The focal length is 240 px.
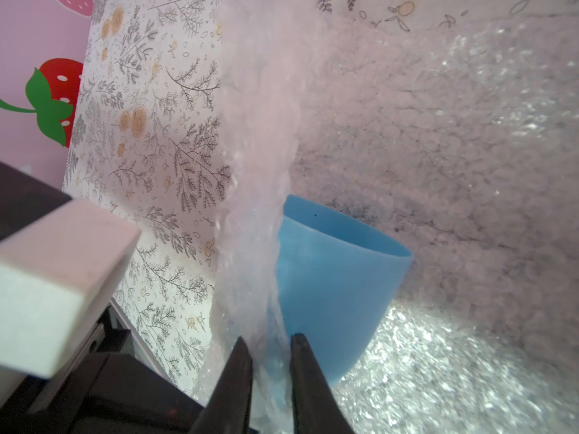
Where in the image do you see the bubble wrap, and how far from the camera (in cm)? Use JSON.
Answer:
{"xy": [471, 188], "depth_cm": 13.8}

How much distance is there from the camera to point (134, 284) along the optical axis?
12.03 inches

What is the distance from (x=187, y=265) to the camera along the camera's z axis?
0.253m

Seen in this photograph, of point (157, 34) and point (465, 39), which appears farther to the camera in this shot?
point (157, 34)

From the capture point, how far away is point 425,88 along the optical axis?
0.488 feet

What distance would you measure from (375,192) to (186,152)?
200mm

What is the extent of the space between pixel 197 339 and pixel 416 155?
0.243 metres

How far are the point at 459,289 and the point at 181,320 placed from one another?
247 mm

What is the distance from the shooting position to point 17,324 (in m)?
0.050

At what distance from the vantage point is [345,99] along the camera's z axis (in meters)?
0.172

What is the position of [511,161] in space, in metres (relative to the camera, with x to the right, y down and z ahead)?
(0.110, -0.026, 0.130)

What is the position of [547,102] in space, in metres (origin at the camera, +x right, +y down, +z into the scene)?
(0.121, -0.050, 0.124)

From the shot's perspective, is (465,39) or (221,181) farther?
(221,181)

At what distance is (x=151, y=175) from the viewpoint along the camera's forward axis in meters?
0.293

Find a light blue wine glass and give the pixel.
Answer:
[336, 285]

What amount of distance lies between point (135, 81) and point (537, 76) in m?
0.402

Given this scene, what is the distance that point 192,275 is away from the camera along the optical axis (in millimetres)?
248

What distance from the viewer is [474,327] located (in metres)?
0.136

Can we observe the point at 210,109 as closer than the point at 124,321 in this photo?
Yes
